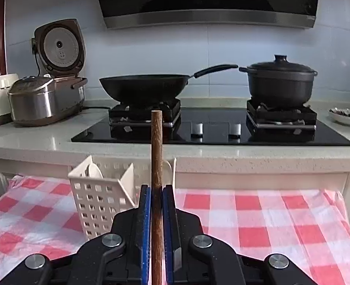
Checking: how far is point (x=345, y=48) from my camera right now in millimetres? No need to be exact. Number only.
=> 928
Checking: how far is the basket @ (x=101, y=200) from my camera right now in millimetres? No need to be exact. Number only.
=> 342
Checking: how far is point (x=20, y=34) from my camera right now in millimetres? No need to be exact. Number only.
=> 1111
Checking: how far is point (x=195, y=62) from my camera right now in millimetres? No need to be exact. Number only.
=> 1058
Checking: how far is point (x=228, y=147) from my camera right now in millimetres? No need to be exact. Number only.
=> 590
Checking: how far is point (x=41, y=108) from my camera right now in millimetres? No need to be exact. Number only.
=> 822
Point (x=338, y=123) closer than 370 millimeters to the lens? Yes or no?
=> No.
